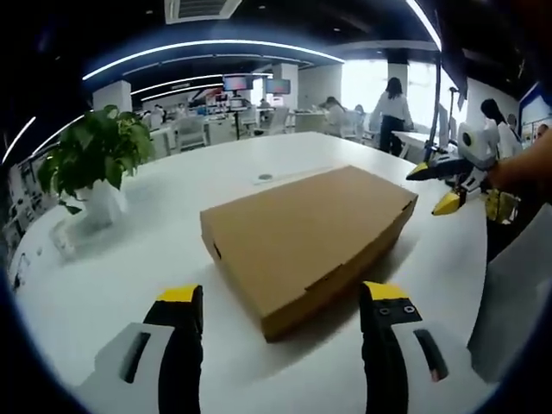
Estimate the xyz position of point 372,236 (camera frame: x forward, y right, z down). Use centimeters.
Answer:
(17.0, 9.2, 3.2)

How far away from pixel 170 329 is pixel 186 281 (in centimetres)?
19.9

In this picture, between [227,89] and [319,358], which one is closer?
[319,358]

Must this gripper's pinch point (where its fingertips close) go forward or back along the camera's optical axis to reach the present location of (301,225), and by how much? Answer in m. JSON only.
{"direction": "forward", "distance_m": 0.064}

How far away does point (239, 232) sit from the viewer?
180 mm

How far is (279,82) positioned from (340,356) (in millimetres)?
4111

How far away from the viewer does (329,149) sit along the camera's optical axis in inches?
31.52

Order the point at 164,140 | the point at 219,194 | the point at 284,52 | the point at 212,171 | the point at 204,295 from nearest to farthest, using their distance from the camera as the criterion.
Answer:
the point at 204,295 → the point at 219,194 → the point at 212,171 → the point at 164,140 → the point at 284,52

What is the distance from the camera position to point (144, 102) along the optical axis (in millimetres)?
4223

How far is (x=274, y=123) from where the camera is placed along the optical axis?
2.455 meters

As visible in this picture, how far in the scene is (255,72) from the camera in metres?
5.452

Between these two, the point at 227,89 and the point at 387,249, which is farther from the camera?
the point at 227,89

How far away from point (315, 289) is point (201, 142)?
10.246 feet

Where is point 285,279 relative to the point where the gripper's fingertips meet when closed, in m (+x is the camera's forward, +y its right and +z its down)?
(0.008, 0.004, 0.006)

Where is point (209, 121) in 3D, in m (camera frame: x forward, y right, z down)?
(2.615, -1.218, -1.395)

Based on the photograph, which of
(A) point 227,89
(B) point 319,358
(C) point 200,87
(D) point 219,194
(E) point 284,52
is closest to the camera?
(B) point 319,358

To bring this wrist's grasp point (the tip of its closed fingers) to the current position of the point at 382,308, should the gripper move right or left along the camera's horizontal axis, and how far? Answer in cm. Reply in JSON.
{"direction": "right", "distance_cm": 5.5}

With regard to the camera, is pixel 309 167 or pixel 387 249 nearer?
pixel 387 249

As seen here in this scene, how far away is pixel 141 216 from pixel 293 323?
0.428 m

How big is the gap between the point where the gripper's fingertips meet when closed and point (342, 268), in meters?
0.060

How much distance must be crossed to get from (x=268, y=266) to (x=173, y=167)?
705 millimetres

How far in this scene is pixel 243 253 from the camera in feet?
0.510

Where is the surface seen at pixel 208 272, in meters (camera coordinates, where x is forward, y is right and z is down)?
(0.240, -0.110, 0.100)

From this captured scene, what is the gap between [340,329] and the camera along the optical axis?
16.8 centimetres

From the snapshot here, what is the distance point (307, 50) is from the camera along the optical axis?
3.623 meters

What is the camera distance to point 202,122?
2.587 m

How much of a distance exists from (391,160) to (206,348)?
0.891 meters
